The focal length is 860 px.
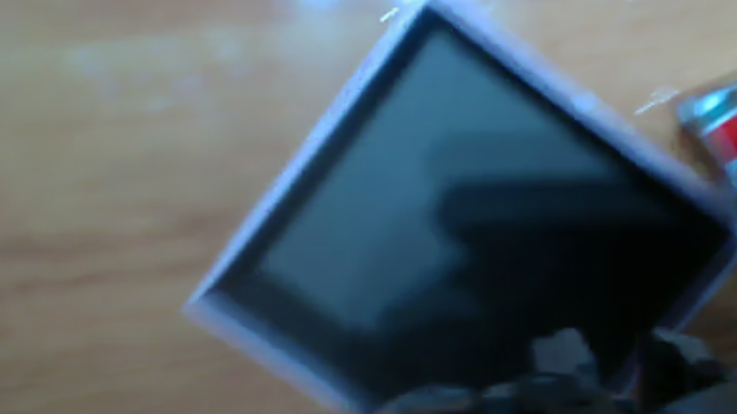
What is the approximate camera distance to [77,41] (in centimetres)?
38.2

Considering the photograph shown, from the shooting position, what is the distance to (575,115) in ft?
1.20

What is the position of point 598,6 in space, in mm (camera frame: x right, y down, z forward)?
(99, -87, 363)

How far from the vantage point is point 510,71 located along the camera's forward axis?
1.205 feet

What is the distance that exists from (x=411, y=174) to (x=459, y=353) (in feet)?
0.28

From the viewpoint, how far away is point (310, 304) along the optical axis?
38.6 centimetres

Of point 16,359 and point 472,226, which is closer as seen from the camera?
point 472,226

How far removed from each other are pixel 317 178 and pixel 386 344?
8.1cm

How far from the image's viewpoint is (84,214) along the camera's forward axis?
39.5 centimetres

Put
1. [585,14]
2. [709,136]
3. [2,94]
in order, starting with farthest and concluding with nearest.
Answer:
[2,94] > [585,14] > [709,136]

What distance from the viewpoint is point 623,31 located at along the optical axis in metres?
0.36

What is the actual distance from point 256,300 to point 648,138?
0.18 meters

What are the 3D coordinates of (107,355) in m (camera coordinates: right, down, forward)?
(-0.115, 0.066, 0.407)

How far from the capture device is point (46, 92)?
387 millimetres

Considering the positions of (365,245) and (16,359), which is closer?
(365,245)

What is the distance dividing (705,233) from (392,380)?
0.15 m

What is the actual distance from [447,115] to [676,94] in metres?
0.10

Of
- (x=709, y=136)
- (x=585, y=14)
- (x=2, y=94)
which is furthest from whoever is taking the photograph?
(x=2, y=94)

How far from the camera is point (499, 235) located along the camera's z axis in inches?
14.98

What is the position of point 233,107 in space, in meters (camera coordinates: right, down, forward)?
(-0.058, -0.043, 0.382)

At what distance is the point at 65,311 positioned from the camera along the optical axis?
404mm

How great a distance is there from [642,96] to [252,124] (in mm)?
171
